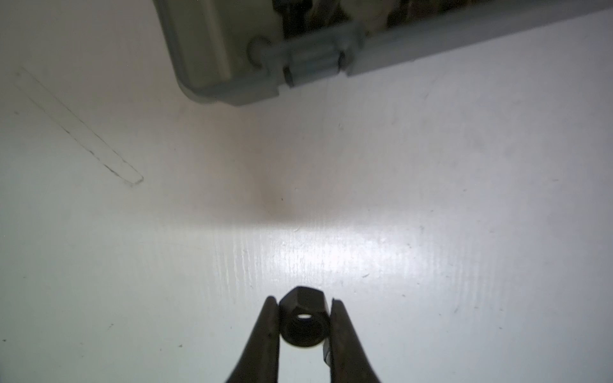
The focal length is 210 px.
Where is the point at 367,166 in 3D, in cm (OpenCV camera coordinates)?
(3.9, -1.4, 13.5)

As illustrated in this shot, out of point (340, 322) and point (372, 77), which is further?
point (372, 77)

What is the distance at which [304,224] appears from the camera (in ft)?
0.473

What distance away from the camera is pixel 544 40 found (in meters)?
0.118

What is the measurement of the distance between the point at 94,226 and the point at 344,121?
0.180 m

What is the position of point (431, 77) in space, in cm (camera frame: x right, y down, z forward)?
(7.3, -6.1, 12.3)

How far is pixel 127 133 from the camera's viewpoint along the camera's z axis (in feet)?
0.439

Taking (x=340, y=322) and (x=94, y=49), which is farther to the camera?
(x=94, y=49)

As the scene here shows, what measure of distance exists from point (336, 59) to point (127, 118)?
13.2 cm

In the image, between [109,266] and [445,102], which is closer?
[445,102]

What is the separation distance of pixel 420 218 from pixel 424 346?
96 mm

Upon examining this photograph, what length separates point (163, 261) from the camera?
0.151 metres

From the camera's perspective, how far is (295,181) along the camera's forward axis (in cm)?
13.8

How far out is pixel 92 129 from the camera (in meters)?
0.134

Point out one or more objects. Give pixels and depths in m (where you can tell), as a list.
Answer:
- translucent grey plastic organizer case (232, 94)
- small black hexagonal metal nut (304, 322): 0.085 m

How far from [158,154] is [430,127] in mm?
169

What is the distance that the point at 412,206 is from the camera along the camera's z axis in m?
0.139

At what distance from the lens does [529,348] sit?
15.9 centimetres
